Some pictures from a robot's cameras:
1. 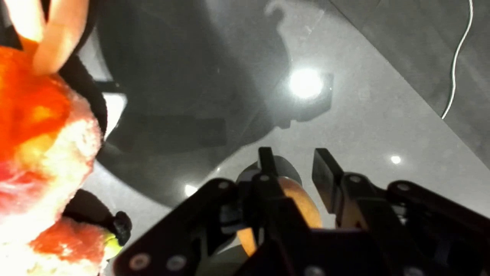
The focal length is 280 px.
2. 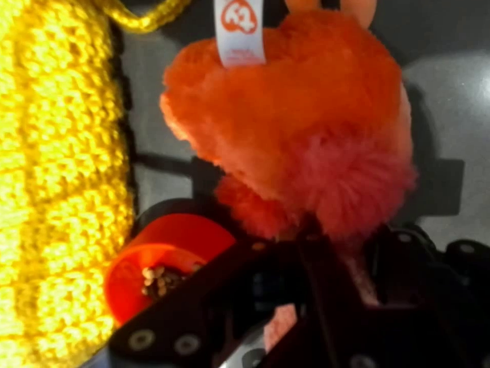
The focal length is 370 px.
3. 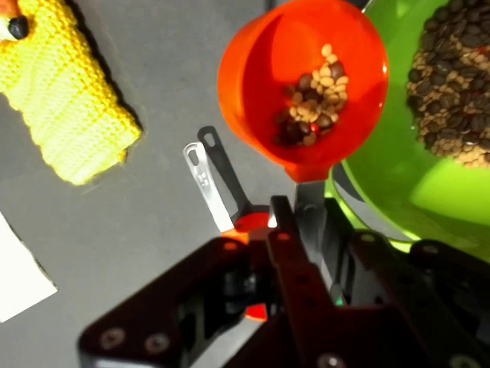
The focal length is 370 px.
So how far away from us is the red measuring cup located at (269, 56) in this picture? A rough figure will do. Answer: About 164 millimeters.
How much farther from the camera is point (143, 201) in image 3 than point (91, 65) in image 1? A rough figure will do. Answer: 220 millimeters.
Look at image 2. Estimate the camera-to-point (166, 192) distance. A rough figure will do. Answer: About 199 millimeters.
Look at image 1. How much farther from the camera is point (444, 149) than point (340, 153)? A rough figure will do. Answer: About 45 millimeters.
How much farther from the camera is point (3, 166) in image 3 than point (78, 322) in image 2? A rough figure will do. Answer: 276 millimeters.
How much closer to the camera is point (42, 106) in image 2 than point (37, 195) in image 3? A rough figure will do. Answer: 288 millimeters.
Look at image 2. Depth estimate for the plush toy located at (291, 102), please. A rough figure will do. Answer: About 125 millimeters.
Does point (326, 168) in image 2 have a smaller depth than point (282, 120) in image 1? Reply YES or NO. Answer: YES.
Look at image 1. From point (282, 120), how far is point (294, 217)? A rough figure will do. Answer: About 146 millimeters.
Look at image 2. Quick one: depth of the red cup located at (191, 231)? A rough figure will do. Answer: About 175 millimeters.
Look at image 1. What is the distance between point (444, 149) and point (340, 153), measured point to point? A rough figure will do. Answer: About 136 millimeters.
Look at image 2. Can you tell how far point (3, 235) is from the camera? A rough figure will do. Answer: About 173 millimeters.
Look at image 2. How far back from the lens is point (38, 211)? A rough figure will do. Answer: About 170 millimeters.
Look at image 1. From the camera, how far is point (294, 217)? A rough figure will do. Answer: About 93 millimeters.
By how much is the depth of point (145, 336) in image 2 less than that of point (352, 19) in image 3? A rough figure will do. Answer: 61 millimeters.
